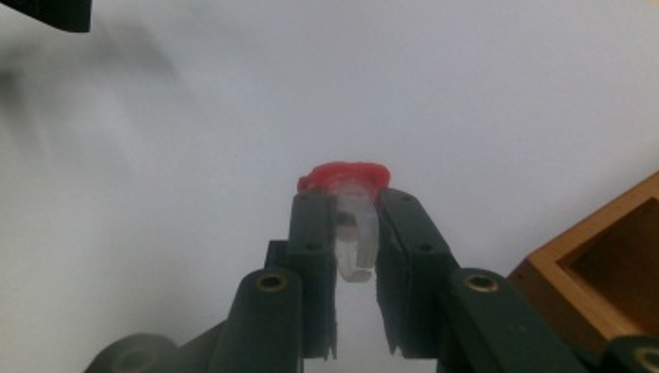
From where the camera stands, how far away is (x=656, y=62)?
0.281 meters

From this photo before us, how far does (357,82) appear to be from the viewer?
27.3 cm

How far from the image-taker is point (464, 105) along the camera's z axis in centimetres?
25.6

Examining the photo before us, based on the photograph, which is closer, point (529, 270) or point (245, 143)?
point (529, 270)

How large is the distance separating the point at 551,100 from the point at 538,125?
0.028 m

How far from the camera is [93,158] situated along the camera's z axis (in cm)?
23.3

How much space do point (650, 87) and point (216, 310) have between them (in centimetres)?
30.1

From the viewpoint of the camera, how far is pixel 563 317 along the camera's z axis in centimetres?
12.8

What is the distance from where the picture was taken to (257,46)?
0.994ft

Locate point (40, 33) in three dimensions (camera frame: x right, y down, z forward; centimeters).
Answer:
(-24.2, -12.8, 32.2)

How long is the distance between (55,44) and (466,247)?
34.3cm

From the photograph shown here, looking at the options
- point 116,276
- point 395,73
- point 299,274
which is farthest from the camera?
point 395,73

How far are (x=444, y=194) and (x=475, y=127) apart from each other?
58 millimetres

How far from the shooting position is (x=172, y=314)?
0.570 ft

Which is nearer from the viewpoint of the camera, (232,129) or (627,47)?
(232,129)

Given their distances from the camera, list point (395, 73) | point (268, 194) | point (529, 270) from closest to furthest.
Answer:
1. point (529, 270)
2. point (268, 194)
3. point (395, 73)

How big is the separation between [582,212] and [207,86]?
9.50 inches

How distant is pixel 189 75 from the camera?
0.282 metres

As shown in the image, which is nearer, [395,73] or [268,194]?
[268,194]

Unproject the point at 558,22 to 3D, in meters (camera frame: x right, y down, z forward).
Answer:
(0.179, -0.128, 0.315)

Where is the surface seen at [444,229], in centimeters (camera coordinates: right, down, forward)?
(5.8, 2.2, 20.0)

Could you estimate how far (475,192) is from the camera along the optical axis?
21.4 cm
